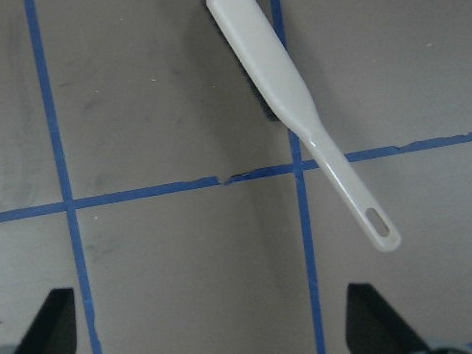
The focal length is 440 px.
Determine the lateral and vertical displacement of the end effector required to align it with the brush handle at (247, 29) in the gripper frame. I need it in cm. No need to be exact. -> 5 cm to the right, then 13 cm up.
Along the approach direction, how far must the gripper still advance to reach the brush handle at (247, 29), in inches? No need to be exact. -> Approximately 9 in.
